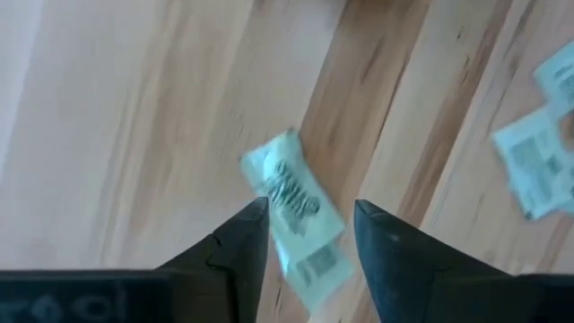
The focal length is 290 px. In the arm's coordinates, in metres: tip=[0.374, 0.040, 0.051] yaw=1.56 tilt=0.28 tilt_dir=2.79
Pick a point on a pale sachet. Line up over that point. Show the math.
Pale sachet: at (536, 160)
Going straight down, the gripper lands at: (300, 193)
Offset right in the picture ≈ 0.144 m
Offset up in the picture ≈ 0.016 m
Picture right, in the arm's axes = (cos(yaw), sin(yaw)) = (cos(1.56), sin(1.56)) = (0.011, 1.000)
Picture up, in the arm's axes = (-sin(yaw), cos(yaw)) = (-1.000, 0.011)
Move = offset right · picture right + offset up · picture up = 0.144 · (0.011, 1.000) + 0.016 · (-1.000, 0.011) = (-0.014, 0.144) m
New position = tip + move = (0.374, 0.040) + (-0.014, 0.144) = (0.360, 0.184) m
Distance to move = √((-0.014)² + 0.144²) = 0.145 m
Lined up already (within 0.02 m)? 0.145 ≥ 0.02, so no
